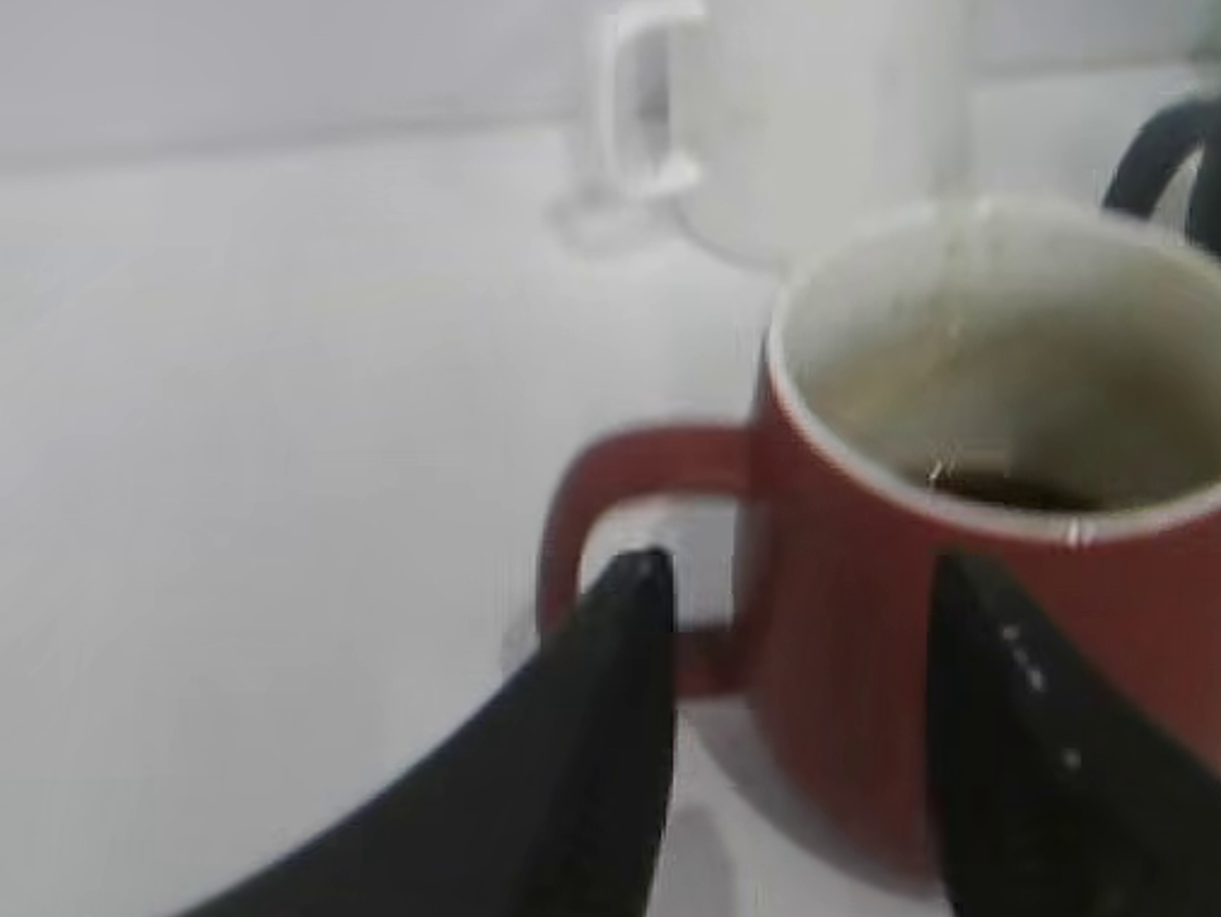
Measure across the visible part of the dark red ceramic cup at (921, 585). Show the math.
Physical size ≈ 10.4 cm
Endpoints: (791, 775), (1163, 234)
Size in pixels = √((1163 - 791)² + (775 - 234)²) = 657 px
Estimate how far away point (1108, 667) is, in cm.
15.4
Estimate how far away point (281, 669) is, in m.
0.228
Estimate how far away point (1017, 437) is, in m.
0.228
